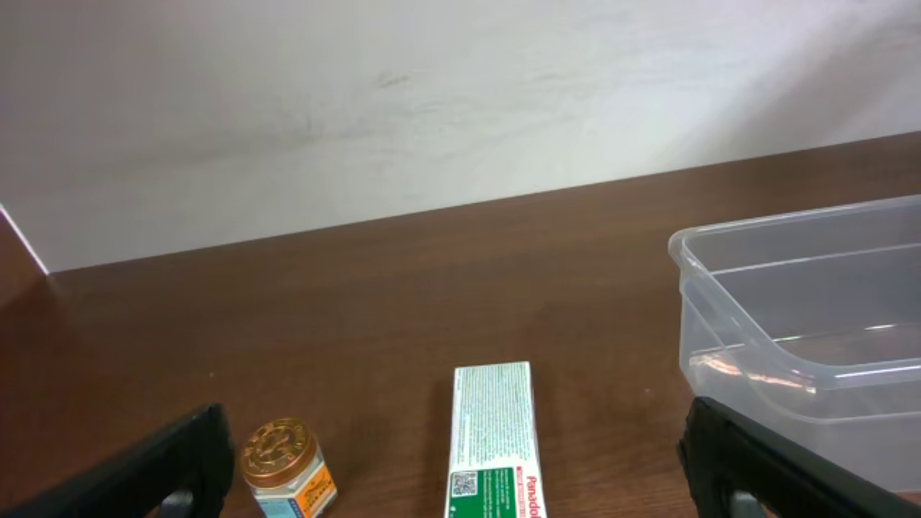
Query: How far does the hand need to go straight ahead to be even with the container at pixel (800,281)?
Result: 19.8 centimetres
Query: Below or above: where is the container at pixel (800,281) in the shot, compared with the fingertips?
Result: above
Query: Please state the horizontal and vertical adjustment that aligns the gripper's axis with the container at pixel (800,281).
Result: right: 22.4 centimetres, then down: 7.5 centimetres
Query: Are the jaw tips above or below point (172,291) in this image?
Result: below
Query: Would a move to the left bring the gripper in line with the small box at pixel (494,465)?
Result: nope
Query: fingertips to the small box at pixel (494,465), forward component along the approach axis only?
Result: 10.3 centimetres
